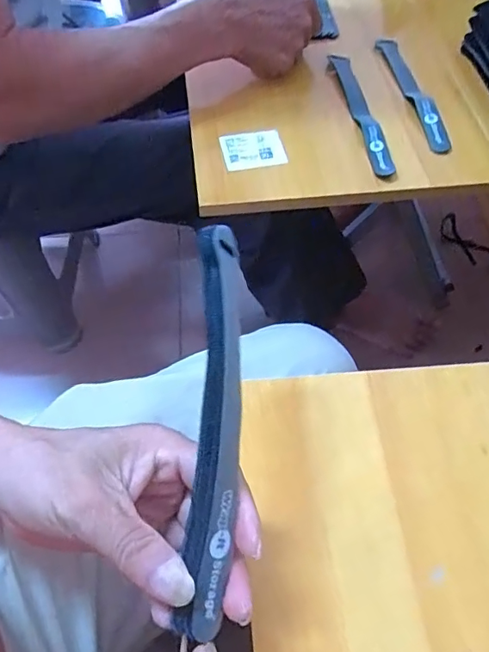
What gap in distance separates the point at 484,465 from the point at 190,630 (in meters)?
0.219

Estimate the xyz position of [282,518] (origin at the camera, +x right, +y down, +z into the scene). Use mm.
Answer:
(24, 120, 303)

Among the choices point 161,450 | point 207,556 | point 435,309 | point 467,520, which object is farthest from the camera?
point 435,309

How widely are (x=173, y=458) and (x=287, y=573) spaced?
107mm

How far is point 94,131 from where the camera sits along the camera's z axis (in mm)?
528

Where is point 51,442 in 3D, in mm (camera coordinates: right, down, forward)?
(-98, 59, 246)

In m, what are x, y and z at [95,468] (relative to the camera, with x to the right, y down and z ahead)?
(-0.072, 0.069, 0.236)

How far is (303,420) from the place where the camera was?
0.335 metres

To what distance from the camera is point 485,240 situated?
1078mm

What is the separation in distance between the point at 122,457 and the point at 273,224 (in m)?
0.517

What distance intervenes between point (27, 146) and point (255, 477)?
1.422 feet

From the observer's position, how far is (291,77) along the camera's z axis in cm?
55.8

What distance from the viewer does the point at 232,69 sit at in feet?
1.720

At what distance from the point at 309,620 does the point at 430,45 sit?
0.779 metres

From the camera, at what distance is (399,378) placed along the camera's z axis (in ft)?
1.162

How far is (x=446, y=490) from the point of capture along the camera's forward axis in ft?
1.049

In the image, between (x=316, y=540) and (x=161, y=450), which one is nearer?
(x=161, y=450)

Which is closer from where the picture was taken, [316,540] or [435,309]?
[316,540]

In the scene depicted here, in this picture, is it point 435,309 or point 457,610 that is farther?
point 435,309

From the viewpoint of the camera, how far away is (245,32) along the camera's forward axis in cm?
49.9

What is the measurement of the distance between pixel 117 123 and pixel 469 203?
805mm

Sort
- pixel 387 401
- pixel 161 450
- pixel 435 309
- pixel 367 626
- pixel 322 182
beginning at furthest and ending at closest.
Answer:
pixel 435 309
pixel 322 182
pixel 387 401
pixel 367 626
pixel 161 450

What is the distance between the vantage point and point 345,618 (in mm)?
277
